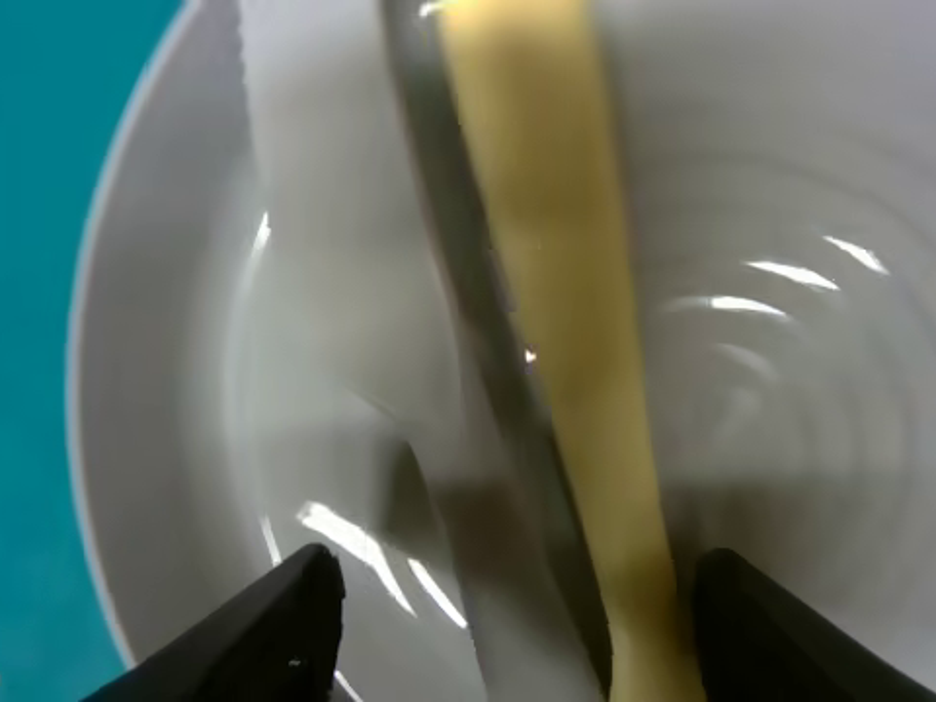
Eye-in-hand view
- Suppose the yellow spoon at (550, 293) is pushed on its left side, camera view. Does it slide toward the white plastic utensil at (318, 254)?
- No
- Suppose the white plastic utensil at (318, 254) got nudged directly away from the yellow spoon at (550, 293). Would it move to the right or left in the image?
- Left
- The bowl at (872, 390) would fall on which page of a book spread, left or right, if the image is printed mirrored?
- Left
